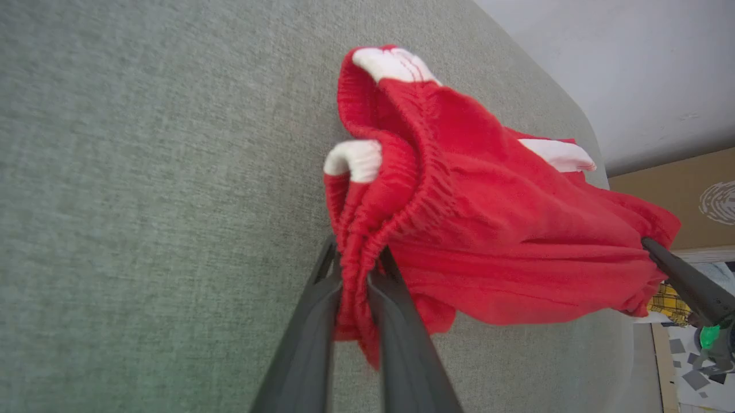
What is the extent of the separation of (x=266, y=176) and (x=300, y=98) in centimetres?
4.2

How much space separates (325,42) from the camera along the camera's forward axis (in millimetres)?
149

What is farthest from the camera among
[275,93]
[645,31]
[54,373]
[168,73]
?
[645,31]

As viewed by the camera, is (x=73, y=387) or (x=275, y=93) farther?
(x=275, y=93)

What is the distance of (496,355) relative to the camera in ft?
0.63

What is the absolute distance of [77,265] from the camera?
8.4 cm

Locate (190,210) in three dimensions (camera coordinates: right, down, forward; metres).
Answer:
(-0.063, 0.005, 0.102)

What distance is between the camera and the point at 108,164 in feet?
0.30

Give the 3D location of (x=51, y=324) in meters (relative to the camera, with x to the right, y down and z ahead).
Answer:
(-0.093, 0.038, 0.079)

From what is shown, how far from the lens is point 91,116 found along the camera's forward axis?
0.296 ft

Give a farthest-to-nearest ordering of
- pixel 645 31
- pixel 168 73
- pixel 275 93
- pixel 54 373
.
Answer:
pixel 645 31 → pixel 275 93 → pixel 168 73 → pixel 54 373

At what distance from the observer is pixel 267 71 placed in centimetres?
12.8

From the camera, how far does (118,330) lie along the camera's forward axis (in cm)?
8.7

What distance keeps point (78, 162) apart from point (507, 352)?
255mm

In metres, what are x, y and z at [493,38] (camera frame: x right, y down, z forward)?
(0.120, -0.149, 0.261)

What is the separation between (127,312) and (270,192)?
6.2 cm

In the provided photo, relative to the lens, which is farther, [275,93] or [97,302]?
[275,93]

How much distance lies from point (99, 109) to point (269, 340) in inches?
3.98

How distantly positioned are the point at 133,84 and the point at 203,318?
0.285ft

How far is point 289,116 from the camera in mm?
129

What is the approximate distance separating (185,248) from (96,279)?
0.03 m

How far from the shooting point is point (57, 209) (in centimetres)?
8.2
